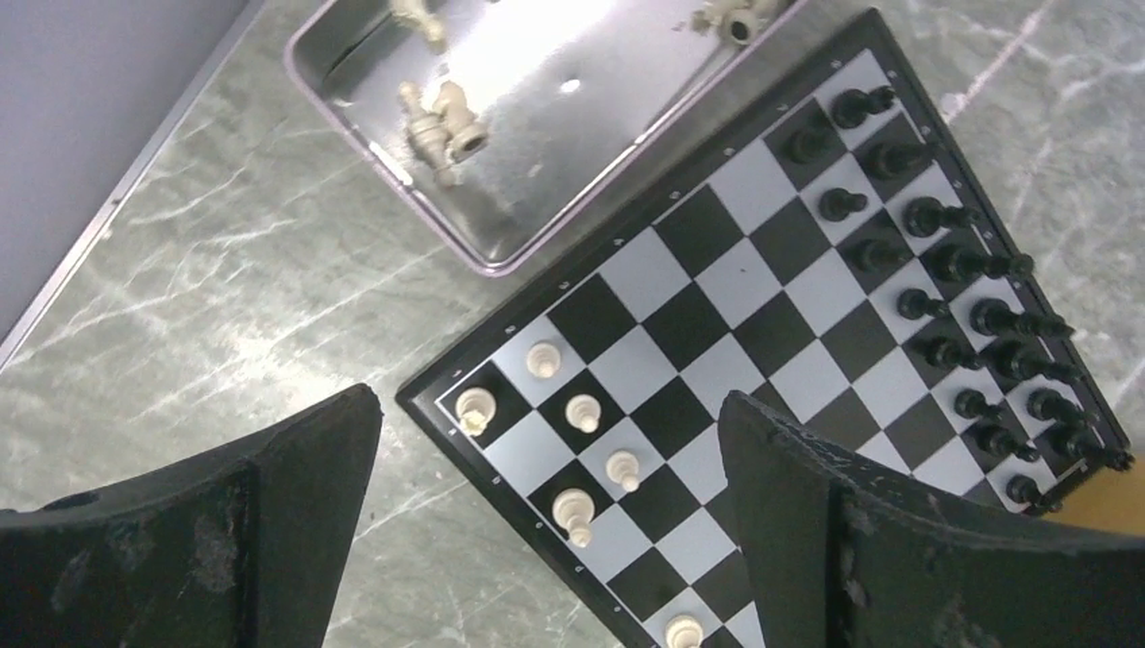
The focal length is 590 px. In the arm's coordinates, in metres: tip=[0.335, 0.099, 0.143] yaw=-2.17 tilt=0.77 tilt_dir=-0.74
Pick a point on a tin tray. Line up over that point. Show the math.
Tin tray: at (582, 73)
Where the gripper would land: (523, 331)
Error right in the image ≈ 0.027 m
Error up in the image ≈ 0.118 m
Image right, in the arm's axes = (cos(yaw), sin(yaw)) = (cos(-2.17), sin(-2.17)) = (-0.564, -0.826)
Image up, in the arm's axes = (-sin(yaw), cos(yaw)) = (0.826, -0.564)
Move = error right * image right + error up * image up = 0.027 * (-0.564, -0.826) + 0.118 * (0.826, -0.564) = (0.082, -0.089) m
Target = tip + move = (0.335, 0.099) + (0.082, -0.089) = (0.417, 0.010) m
Length of the move = sqrt(0.082^2 + (-0.089)^2) = 0.121 m
Lined up to begin with (within 0.02 m)? 0.121 >= 0.02, so no
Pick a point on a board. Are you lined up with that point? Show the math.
Board: at (713, 297)
Where the gripper would land: (523, 331)
Error right in the image ≈ 0.089 m
Error up in the image ≈ 0.016 m
Image right, in the arm's axes = (cos(yaw), sin(yaw)) = (cos(-2.17), sin(-2.17)) = (-0.564, -0.826)
Image up, in the arm's axes = (-sin(yaw), cos(yaw)) = (0.826, -0.564)
Move = error right * image right + error up * image up = 0.089 * (-0.564, -0.826) + 0.016 * (0.826, -0.564) = (-0.037, -0.083) m
Target = tip + move = (0.335, 0.099) + (-0.037, -0.083) = (0.298, 0.016) m
Length of the move = sqrt((-0.037)^2 + (-0.083)^2) = 0.091 m
Lined up (within 0.02 m)? 0.091 >= 0.02, so no
